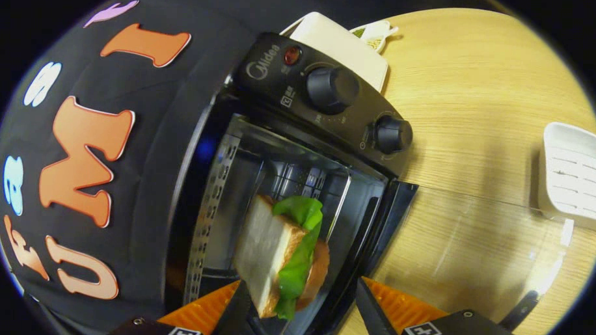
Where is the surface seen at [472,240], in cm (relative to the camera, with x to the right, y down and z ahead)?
(15.0, 6.3, 12.5)

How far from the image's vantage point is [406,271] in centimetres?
16.2

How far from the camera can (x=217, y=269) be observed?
29.2 centimetres

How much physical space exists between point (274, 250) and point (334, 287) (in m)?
0.084

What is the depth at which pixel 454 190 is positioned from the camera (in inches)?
6.34

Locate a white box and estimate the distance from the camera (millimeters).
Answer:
[340, 44], 200 millimeters

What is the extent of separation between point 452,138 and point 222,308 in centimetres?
25.8

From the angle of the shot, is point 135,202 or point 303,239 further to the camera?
point 135,202

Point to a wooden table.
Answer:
(480, 79)

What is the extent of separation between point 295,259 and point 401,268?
0.116 m

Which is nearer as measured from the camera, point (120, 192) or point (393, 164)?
point (393, 164)

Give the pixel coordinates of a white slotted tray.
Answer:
(575, 174)

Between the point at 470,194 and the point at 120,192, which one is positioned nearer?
the point at 470,194

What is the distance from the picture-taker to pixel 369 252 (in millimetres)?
168

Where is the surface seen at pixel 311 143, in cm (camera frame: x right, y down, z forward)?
(0.8, -1.7, 12.6)

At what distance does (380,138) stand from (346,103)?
2.16 inches

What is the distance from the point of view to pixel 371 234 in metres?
0.175

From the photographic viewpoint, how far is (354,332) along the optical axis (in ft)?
0.522

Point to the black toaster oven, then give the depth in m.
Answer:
[291,118], 0.106 m

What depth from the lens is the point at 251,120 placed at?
0.326 ft

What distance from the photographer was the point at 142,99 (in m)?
0.432
